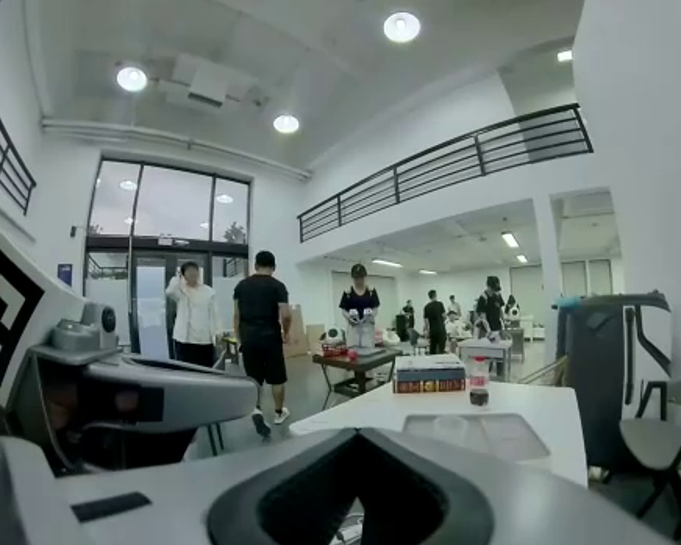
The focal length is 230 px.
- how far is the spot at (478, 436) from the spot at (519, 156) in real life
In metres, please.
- 3.788 m
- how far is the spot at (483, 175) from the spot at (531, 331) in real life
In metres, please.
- 4.533 m
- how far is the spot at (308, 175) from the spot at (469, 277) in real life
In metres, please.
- 5.337 m
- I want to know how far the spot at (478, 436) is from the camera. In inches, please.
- 15.5 in
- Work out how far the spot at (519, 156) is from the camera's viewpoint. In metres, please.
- 2.736 m
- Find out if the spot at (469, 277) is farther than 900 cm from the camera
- Nope
